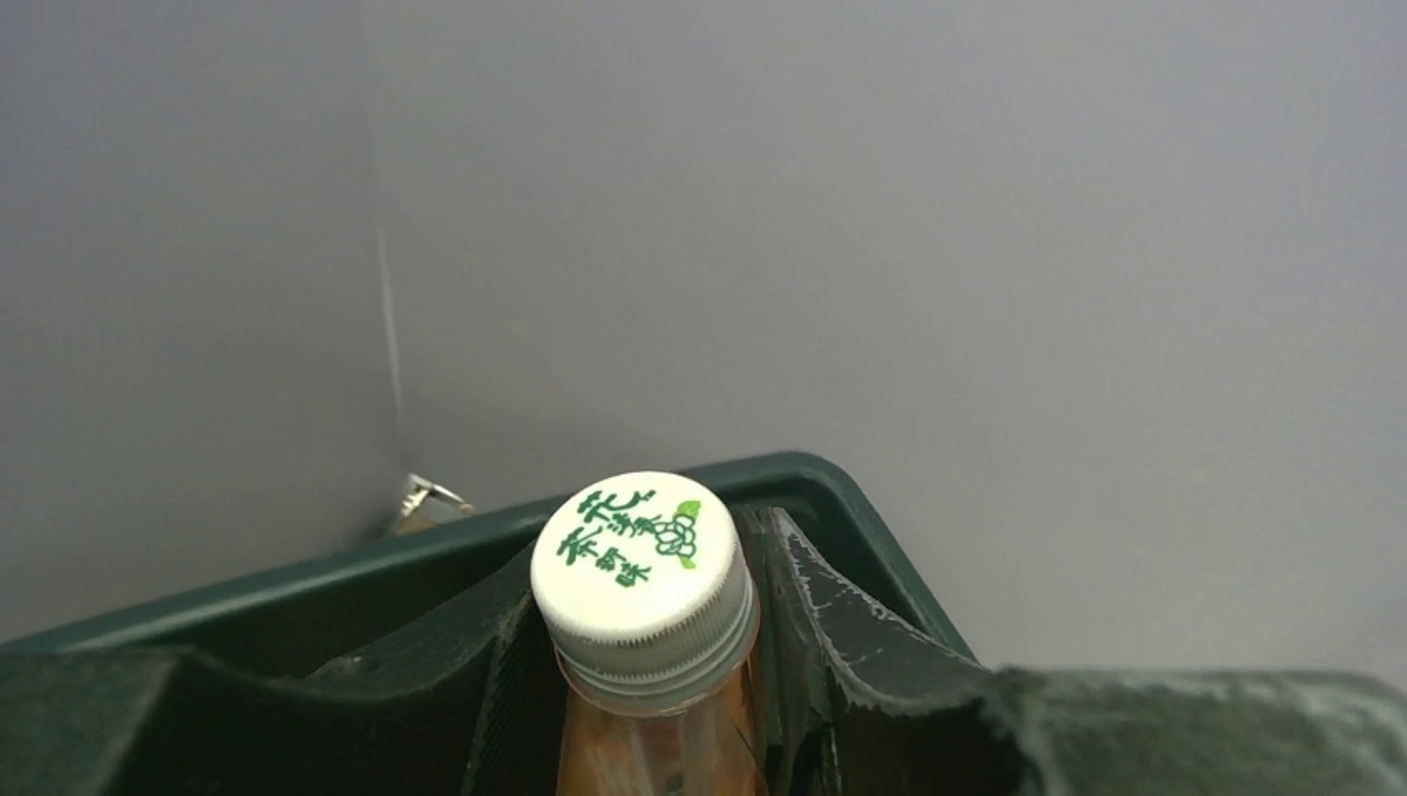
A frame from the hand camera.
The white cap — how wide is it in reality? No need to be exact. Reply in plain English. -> Somewhere near 1 inch.
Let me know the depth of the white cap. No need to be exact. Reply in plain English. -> 4 inches from the camera.
